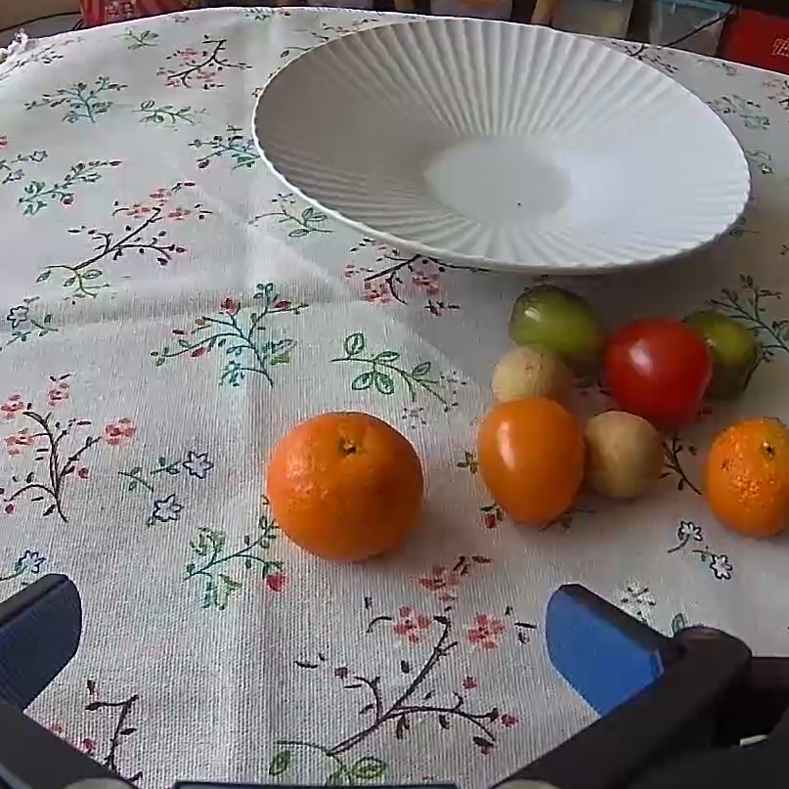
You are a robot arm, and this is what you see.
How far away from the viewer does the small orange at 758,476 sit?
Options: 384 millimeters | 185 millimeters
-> 185 millimeters
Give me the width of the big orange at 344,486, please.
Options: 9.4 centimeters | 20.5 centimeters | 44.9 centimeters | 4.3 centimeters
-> 4.3 centimeters
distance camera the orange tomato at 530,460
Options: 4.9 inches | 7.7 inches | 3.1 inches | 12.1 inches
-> 7.7 inches
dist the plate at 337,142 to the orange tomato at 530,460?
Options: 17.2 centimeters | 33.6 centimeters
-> 17.2 centimeters
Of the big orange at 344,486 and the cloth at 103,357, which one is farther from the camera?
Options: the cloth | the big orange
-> the cloth
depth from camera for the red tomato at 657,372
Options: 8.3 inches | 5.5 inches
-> 8.3 inches
